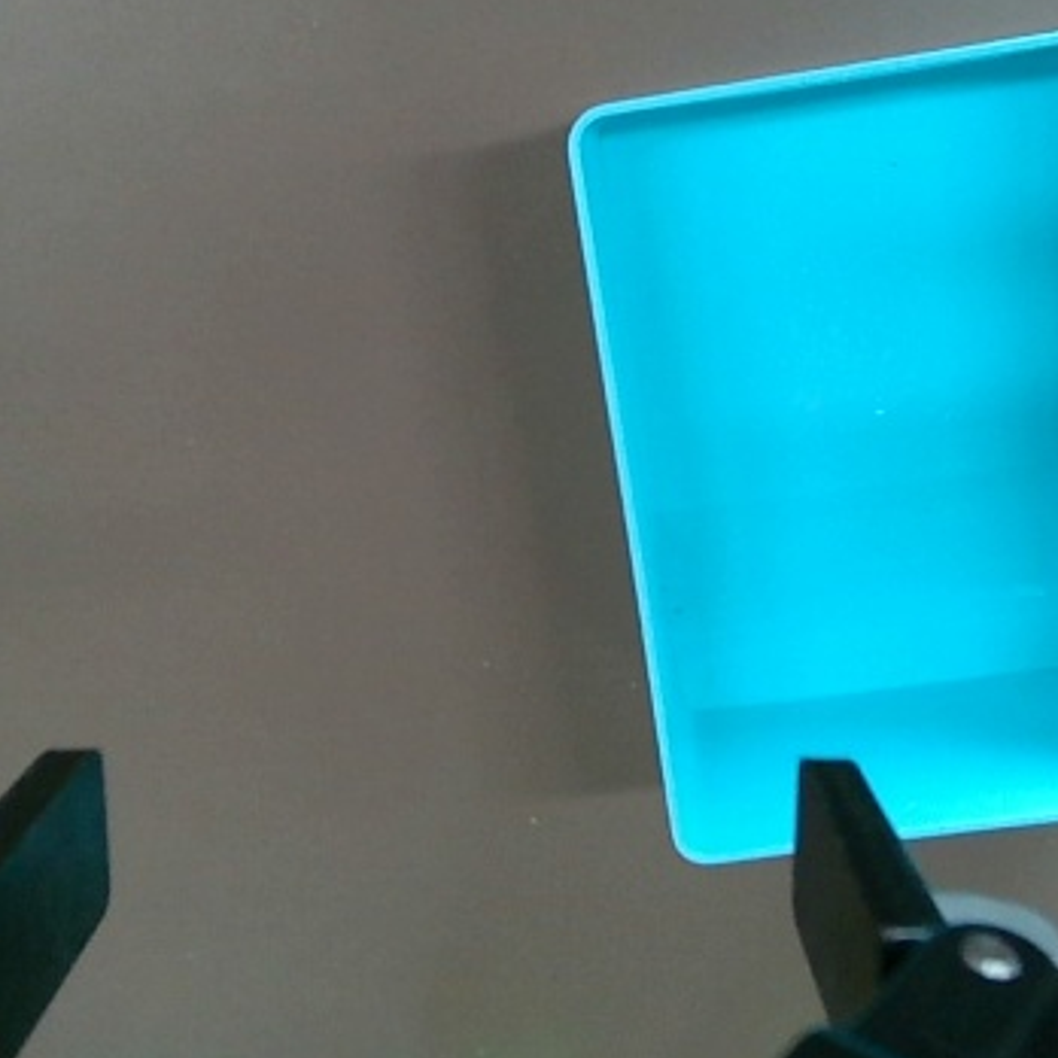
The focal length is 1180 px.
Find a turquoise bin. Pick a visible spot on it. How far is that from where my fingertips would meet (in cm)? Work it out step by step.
Where the fingertips would meet: at (462, 785), depth ≈ 16.4 cm
Turquoise bin: at (928, 299), depth ≈ 53.2 cm
Forward = object depth − fingertip depth = 53.2 − 16.4 = 36.8 cm
Right of the fingertips ≈ 18.7 cm
Down from the fingertips ≈ -8.6 cm
Distance = √(forward² + right² + down²) = √(36.8² + 18.7² + (-8.6)²) = 42.2 cm
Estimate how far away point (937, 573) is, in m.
0.566
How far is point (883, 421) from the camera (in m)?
0.547
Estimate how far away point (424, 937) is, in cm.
62.7
